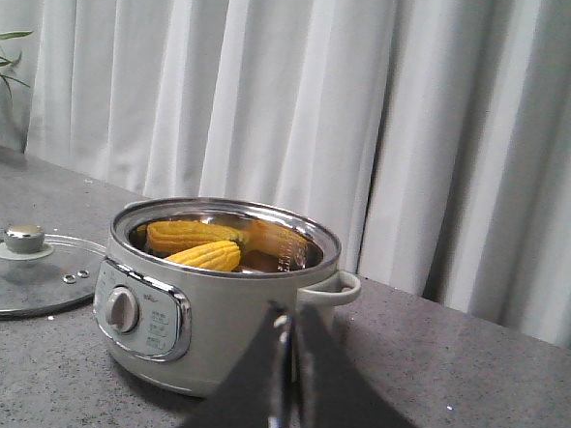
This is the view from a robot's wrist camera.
Is the surface at <428, 39> nearer the camera than the surface at <62, 63> is? Answer: yes
Compute the depth of the surface at <478, 232> in camera coordinates. Answer: approx. 701 mm
I want to know how far the surface at <443, 373> is from the camera. Answer: approx. 548 mm
Can you tell how far the surface at <111, 62> is from the camera? Answer: approx. 1122 mm
How far off is the surface at <3, 399> from whoever took this picture? Answer: approx. 411 mm
